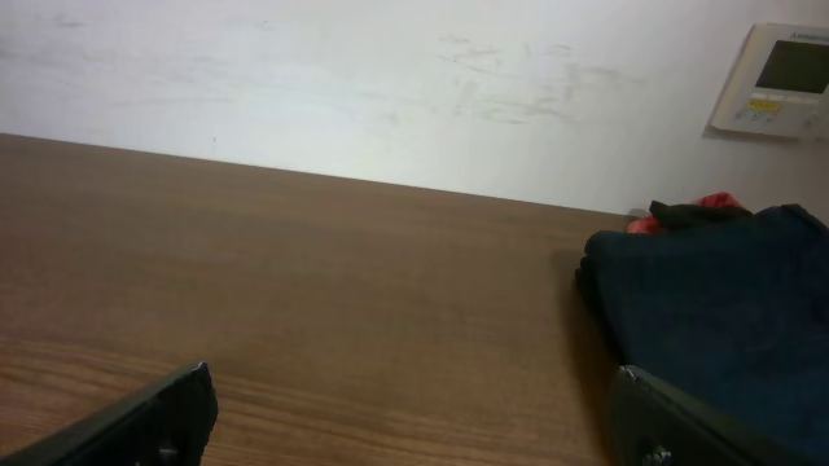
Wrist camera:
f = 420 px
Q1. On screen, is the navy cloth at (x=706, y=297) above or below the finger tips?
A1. above

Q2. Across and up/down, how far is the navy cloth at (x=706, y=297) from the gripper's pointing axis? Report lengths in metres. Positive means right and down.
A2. [0.256, 0.132]

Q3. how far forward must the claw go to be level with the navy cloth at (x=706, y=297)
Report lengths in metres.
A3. 0.237

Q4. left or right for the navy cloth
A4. right

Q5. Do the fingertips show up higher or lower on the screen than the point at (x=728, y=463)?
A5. higher

